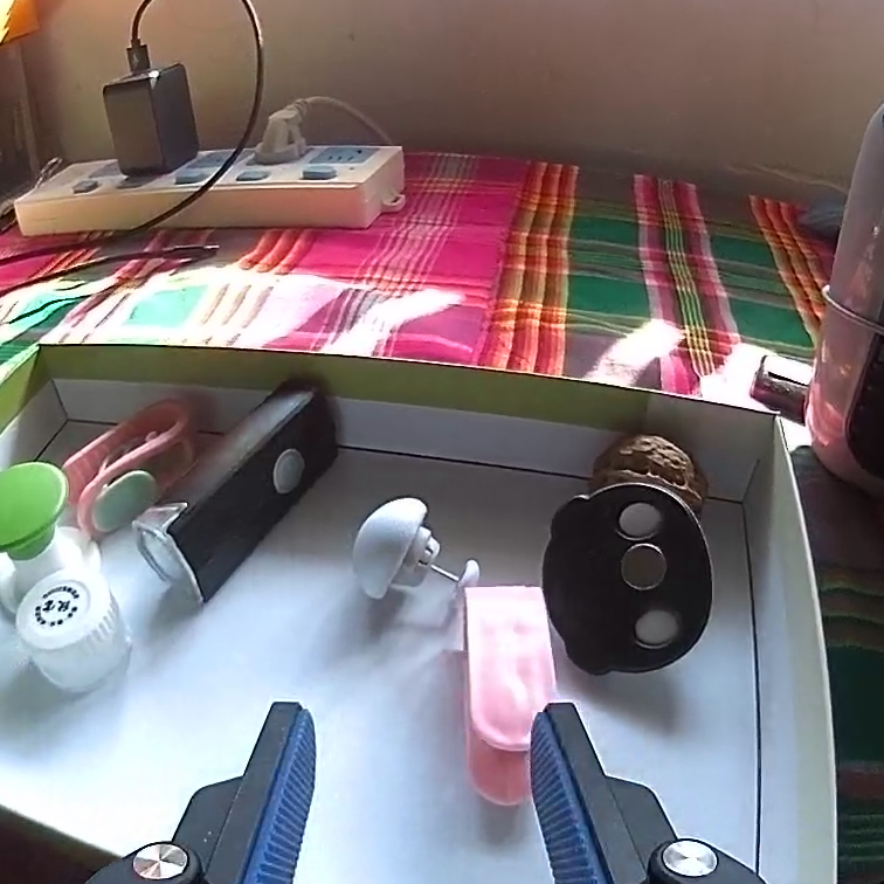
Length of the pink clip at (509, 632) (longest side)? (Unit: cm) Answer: I'd guess 4.7 centimeters.
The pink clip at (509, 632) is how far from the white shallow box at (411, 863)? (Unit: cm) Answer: Approximately 5.4 centimeters.
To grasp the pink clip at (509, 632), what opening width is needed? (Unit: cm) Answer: About 1.7 centimeters, judging by the image.
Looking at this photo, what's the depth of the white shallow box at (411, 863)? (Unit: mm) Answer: Approximately 141 millimeters.
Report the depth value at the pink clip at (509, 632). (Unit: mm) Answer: It's 151 millimeters away.
